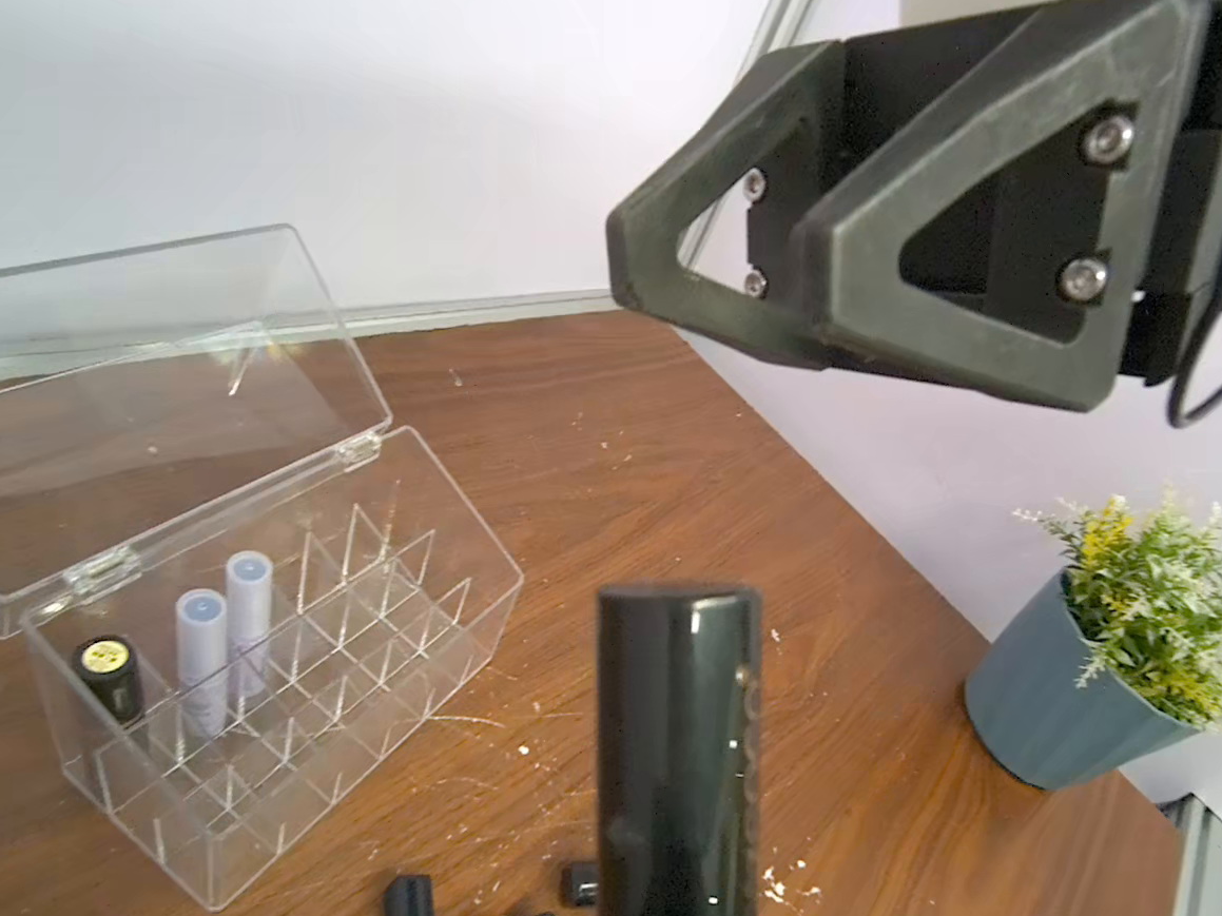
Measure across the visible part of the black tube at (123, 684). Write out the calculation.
True size ≈ 3.1 cm
Endpoints: (86, 641), (144, 708)
Size in the image = sqrt((144 - 86)^2 + (708 - 641)^2) = 89 px
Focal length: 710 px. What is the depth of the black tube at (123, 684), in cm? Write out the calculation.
Distance from the camera = focal length * true size / size in the image = 710 * 3.1 / 89 = 24.7 cm
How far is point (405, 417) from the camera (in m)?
0.51
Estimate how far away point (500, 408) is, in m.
0.56
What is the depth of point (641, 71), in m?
0.60
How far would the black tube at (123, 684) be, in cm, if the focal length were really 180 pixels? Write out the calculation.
Distance from the camera = focal length * true size / size in the image = 180 * 3.1 / 89 = 6.3 cm
